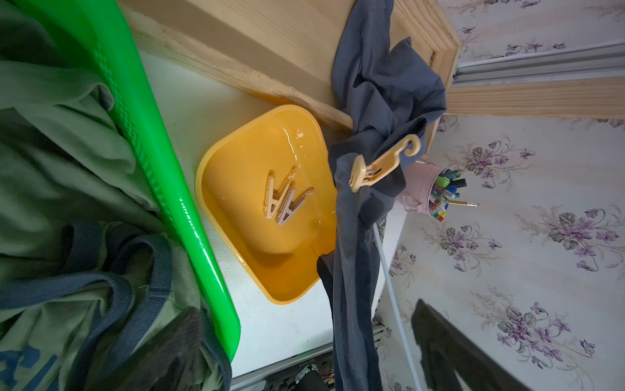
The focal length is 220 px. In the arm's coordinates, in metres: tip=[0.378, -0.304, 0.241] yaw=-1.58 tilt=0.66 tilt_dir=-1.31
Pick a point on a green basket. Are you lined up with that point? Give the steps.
Green basket: pixel (88, 29)
Where the gripper would land, going straight down: (211, 204)
Gap right in the image ≈ -0.061 m
Gap up in the image ≈ 0.128 m
Image right, in the arm's axes = (cos(yaw), sin(yaw)) = (cos(-1.58), sin(-1.58)) = (-0.009, -1.000)
Image up, in the arm's axes = (-sin(yaw), cos(yaw)) = (1.000, -0.009)
Move = gap right * image right + gap up * image up = -0.061 * (-0.009, -1.000) + 0.128 * (1.000, -0.009) = (0.129, 0.060) m
Goal = tip + move = (0.378, -0.304) + (0.129, 0.060) = (0.507, -0.244) m
Distance to move = sqrt(0.129^2 + 0.060^2) = 0.142 m
Lined up (within 0.02 m)? 0.142 >= 0.02, so no
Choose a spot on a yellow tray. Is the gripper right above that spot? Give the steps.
Yellow tray: pixel (278, 143)
Where the gripper would land, going straight down: (211, 204)
Gap right in the image ≈ 0.112 m
Gap up in the image ≈ 0.047 m
Image right, in the arm's axes = (cos(yaw), sin(yaw)) = (cos(-1.58), sin(-1.58)) = (-0.009, -1.000)
Image up, in the arm's axes = (-sin(yaw), cos(yaw)) = (1.000, -0.009)
Move = gap right * image right + gap up * image up = 0.112 * (-0.009, -1.000) + 0.047 * (1.000, -0.009) = (0.046, -0.112) m
Goal = tip + move = (0.378, -0.304) + (0.046, -0.112) = (0.424, -0.416) m
Distance to move = sqrt(0.046^2 + (-0.112)^2) = 0.121 m
Lined up (within 0.02 m)? 0.121 >= 0.02, so no
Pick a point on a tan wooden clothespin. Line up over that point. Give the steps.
Tan wooden clothespin: pixel (369, 170)
Where the gripper would land, going straight down: (211, 204)
Gap right in the image ≈ 0.106 m
Gap up in the image ≈ 0.038 m
Image right, in the arm's axes = (cos(yaw), sin(yaw)) = (cos(-1.58), sin(-1.58)) = (-0.009, -1.000)
Image up, in the arm's axes = (-sin(yaw), cos(yaw)) = (1.000, -0.009)
Move = gap right * image right + gap up * image up = 0.106 * (-0.009, -1.000) + 0.038 * (1.000, -0.009) = (0.037, -0.106) m
Goal = tip + move = (0.378, -0.304) + (0.037, -0.106) = (0.415, -0.410) m
Distance to move = sqrt(0.037^2 + (-0.106)^2) = 0.112 m
Lined up before moving (within 0.02 m)? 0.112 >= 0.02, so no
